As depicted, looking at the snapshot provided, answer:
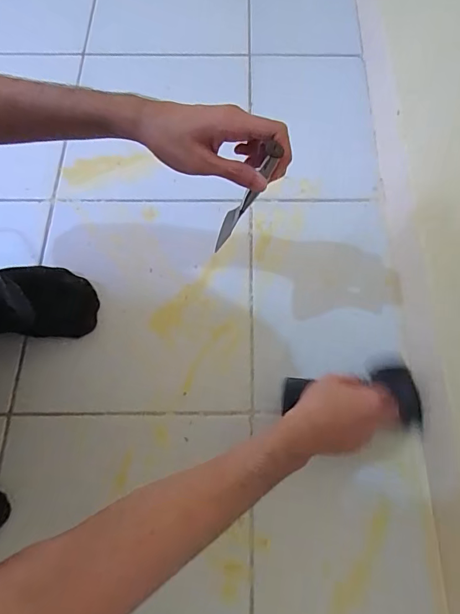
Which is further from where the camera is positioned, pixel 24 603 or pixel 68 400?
pixel 68 400

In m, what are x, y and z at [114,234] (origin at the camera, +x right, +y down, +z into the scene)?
(-0.172, -0.114, 0.657)

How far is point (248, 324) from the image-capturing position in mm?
605

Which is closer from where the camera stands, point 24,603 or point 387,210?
point 24,603

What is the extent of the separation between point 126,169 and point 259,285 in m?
0.281

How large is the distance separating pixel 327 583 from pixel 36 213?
61.2 centimetres

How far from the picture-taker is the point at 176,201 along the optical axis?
667 millimetres

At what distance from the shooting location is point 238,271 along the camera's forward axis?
2.071 ft

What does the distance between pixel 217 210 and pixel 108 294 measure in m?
0.198

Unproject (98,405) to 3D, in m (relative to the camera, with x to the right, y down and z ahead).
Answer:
(-0.164, 0.117, 0.598)

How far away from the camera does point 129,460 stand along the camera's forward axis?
1.908 feet

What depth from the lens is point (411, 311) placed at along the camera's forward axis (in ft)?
2.004

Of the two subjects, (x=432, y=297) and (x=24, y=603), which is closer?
(x=24, y=603)

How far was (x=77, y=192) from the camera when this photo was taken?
672mm

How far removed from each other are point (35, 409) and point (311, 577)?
37.9cm

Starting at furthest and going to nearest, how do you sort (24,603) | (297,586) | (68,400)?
(68,400) > (297,586) > (24,603)

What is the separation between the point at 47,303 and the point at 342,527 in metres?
0.462

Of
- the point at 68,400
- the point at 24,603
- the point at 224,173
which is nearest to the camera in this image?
the point at 24,603

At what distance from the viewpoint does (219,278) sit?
627 millimetres

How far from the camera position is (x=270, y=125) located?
36.1 cm

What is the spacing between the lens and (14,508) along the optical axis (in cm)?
56.3

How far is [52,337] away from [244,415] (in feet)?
0.896

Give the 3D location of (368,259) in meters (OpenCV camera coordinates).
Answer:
(0.202, -0.073, 0.631)
